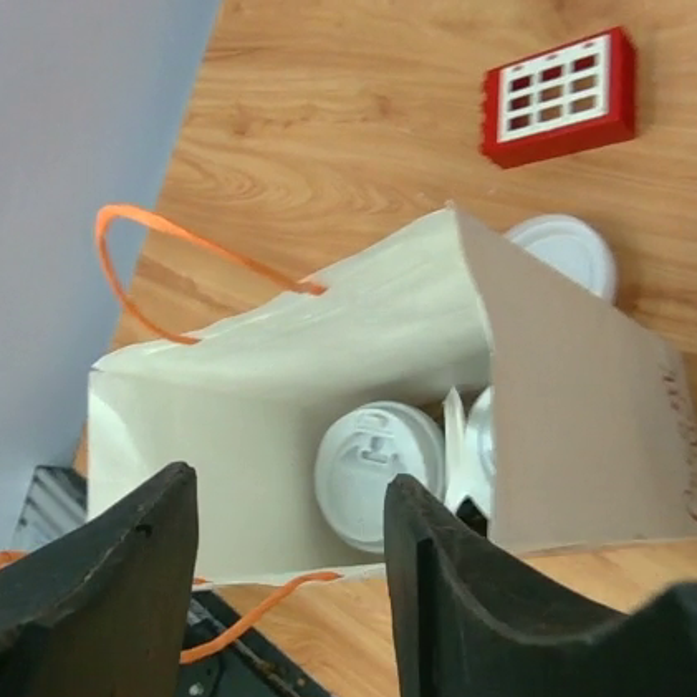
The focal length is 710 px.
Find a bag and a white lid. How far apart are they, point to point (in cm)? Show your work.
Bag: pixel (224, 398), depth ≈ 40.3 cm
White lid: pixel (379, 442), depth ≈ 41.2 cm
Offset across the image ≈ 9.3 cm
Depth offset = 41.2 - 40.3 = 0.9 cm
Total distance = sqrt(offset across the image^2 + depth offset^2) = sqrt(9.3^2 + 0.9^2) = 9.3 cm
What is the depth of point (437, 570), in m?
0.09
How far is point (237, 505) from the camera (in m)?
0.40
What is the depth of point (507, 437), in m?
0.21
